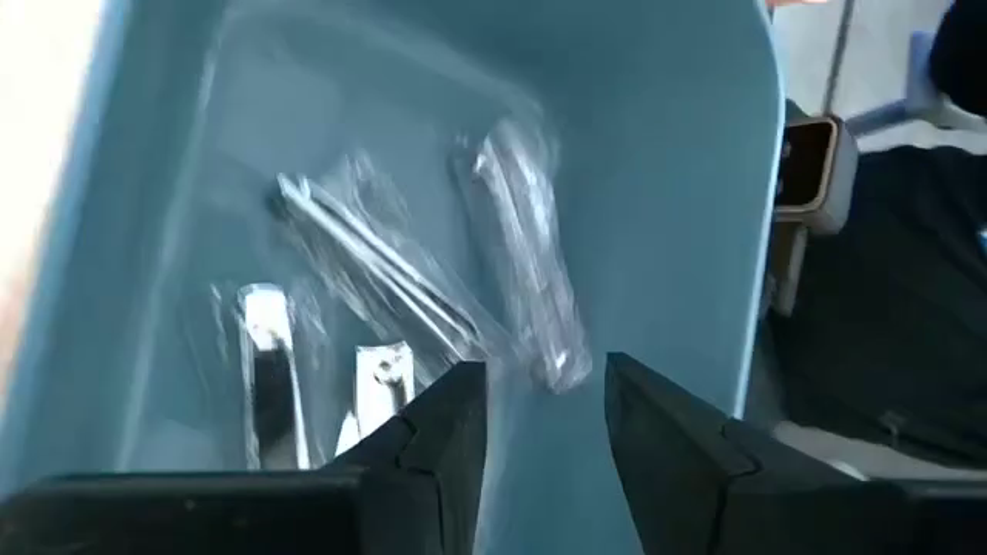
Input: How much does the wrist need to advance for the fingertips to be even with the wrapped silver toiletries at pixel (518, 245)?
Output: approx. 0.064m
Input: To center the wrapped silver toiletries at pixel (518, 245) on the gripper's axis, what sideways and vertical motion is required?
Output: 0.003m left / 0.010m up
